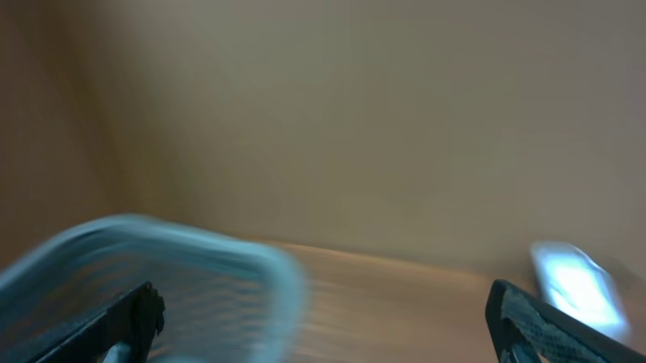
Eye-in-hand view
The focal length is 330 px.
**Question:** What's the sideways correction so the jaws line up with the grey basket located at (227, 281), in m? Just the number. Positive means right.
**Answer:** -0.109

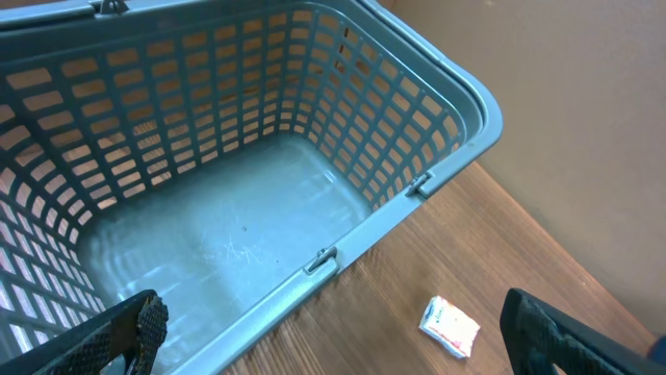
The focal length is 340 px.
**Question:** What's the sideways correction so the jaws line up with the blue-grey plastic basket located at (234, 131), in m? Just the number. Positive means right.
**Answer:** -0.145

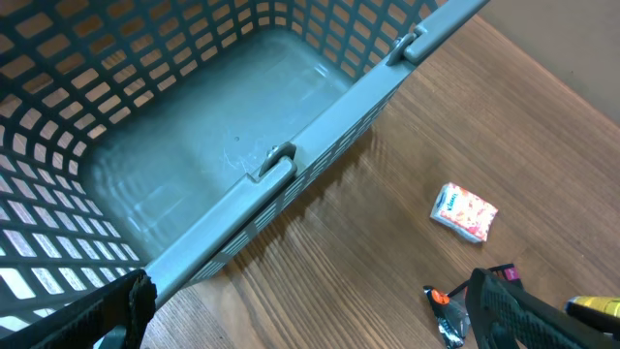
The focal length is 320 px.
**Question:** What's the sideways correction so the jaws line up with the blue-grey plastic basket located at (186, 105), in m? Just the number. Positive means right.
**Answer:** -0.171

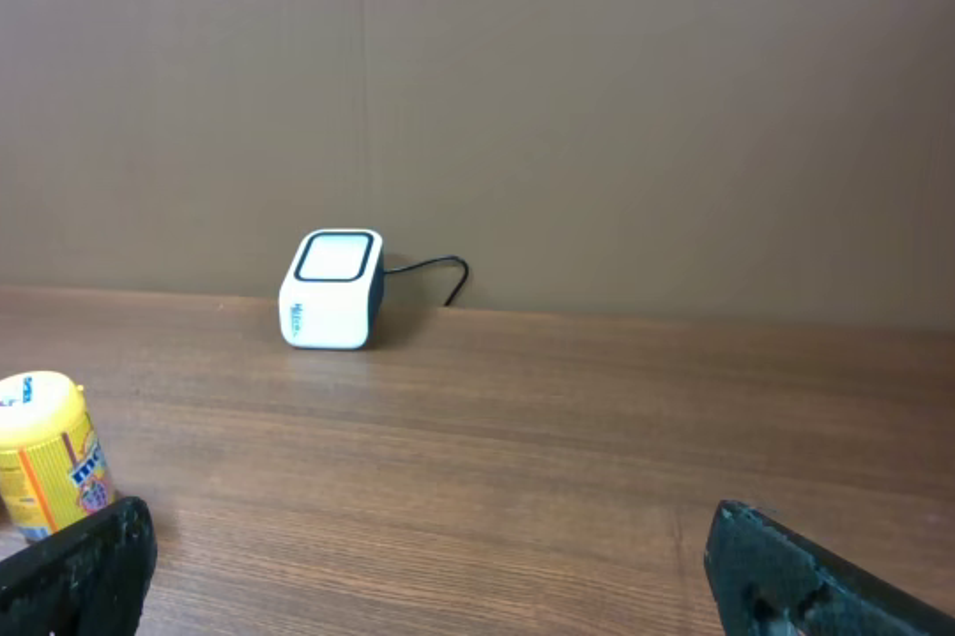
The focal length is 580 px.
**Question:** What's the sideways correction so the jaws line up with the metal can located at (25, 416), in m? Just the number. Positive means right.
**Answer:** -0.227

